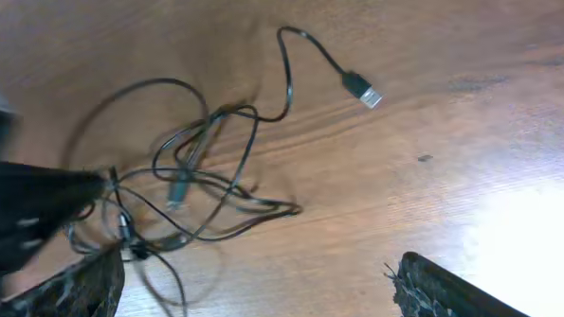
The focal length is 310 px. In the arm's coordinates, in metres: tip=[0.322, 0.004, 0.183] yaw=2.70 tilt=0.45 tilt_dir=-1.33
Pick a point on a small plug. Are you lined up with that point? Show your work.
Small plug: pixel (357, 86)
Spot straight below the gripper: (326, 173)
Offset right in the picture ~ 0.025 m
Offset up in the picture ~ 0.078 m
Picture right, in the arm's axes = (cos(yaw), sin(yaw)) = (cos(2.70), sin(2.70)) = (-0.904, 0.427)
Picture up, in the arm's axes = (-sin(yaw), cos(yaw)) = (-0.427, -0.904)
Move = offset right * picture right + offset up * picture up = 0.025 * (-0.904, 0.427) + 0.078 * (-0.427, -0.904) = (-0.056, -0.060) m
New position = tip + move = (0.322, 0.004) + (-0.056, -0.060) = (0.266, -0.056) m
Length of the move = sqrt((-0.056)**2 + (-0.060)**2) = 0.082 m
Lined up (within 0.02 m)? 0.082 >= 0.02, so no
